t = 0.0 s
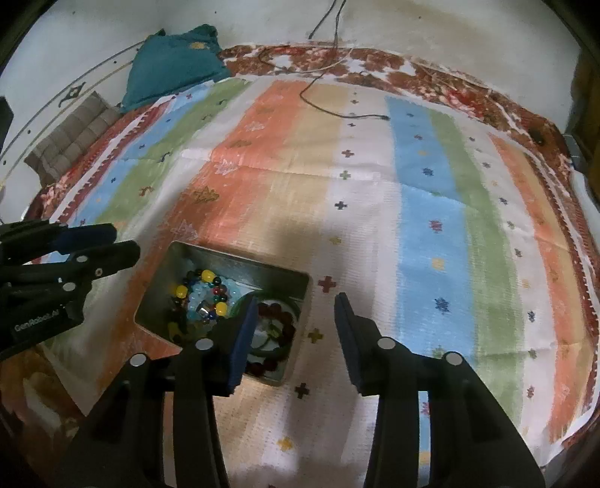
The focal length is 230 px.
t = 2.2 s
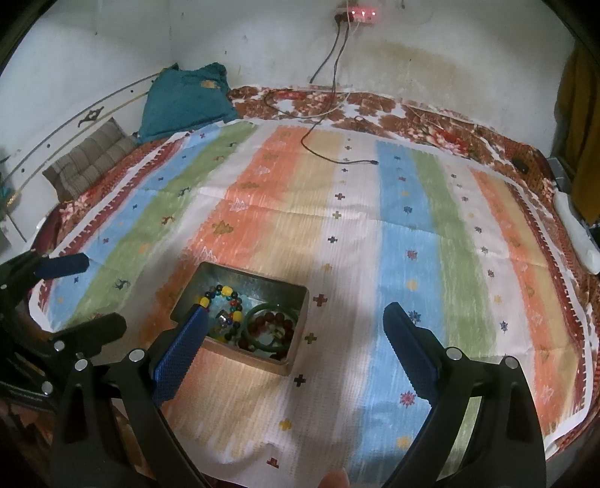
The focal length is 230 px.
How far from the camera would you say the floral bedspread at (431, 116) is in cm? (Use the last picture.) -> 72.9 cm.
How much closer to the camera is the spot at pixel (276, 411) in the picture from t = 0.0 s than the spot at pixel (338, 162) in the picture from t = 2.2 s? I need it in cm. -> 37.0 cm.
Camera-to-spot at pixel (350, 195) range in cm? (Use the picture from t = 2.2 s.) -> 45.5 cm.
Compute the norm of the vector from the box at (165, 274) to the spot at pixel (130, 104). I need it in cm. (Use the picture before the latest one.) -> 76.7 cm.
